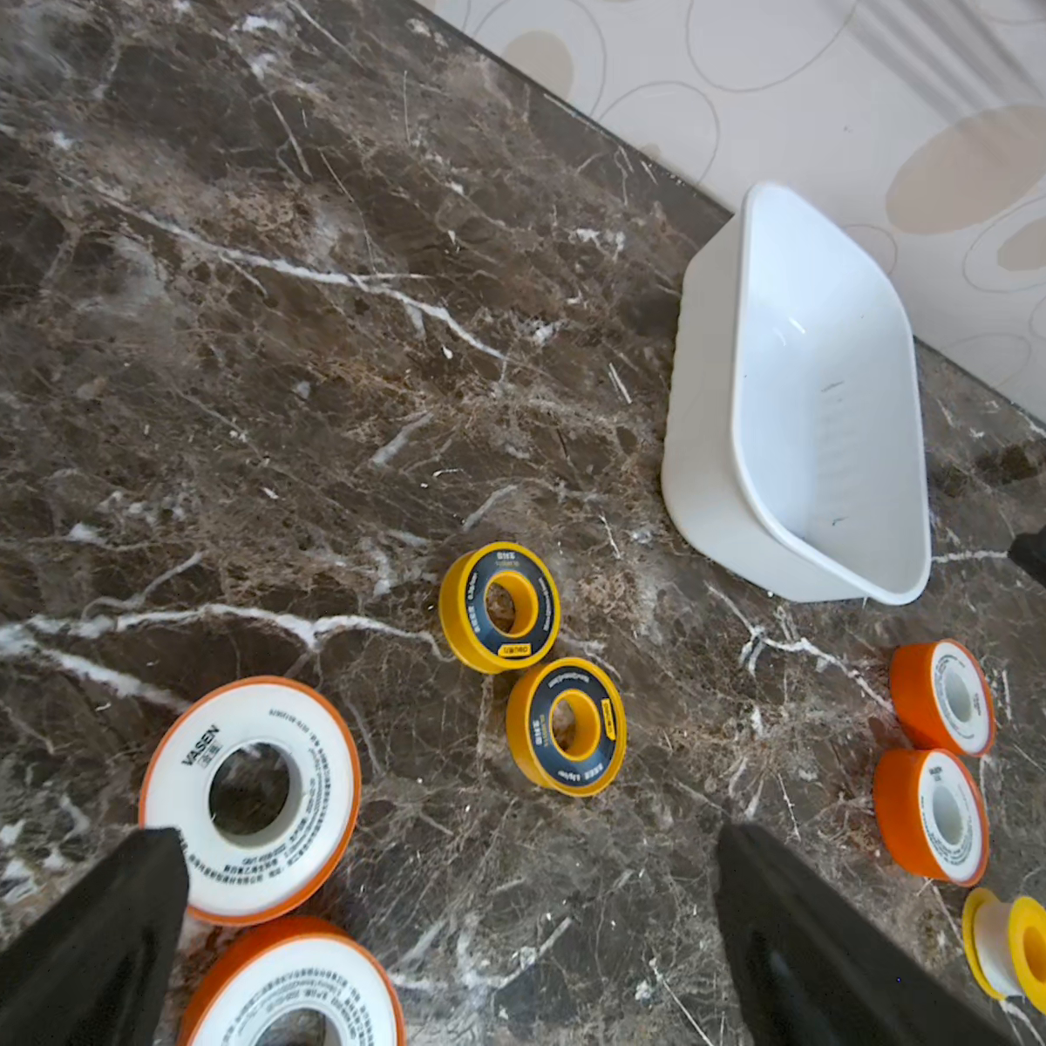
Question: Can you confirm whether the plain yellow plastic tape spool at x=501, y=564 is narrower than 3 cm?
Answer: No.

Question: Which direction, right or left, would a robot push the orange sealing tape spool at x=926, y=797 to get it to the plain yellow plastic tape spool at x=501, y=564?
Answer: Left.

Question: To move the white storage box at x=792, y=459 onto the spot where the orange sealing tape spool at x=926, y=797 is, which way and how far in camera left/right, up/down and forward/back? (Unit: cm)
Answer: Right: 3.6 cm / down: 19.6 cm / back: 7.5 cm.

Question: On screen, relative to the plain yellow plastic tape spool at x=501, y=564, is the orange sealing tape spool at x=926, y=797 up or down?
Answer: Down.

Question: does moving the plain yellow plastic tape spool at x=501, y=564 to the white storage box at x=792, y=459 mean bringing it closer to the camera or farther from the camera?
Answer: Farther.

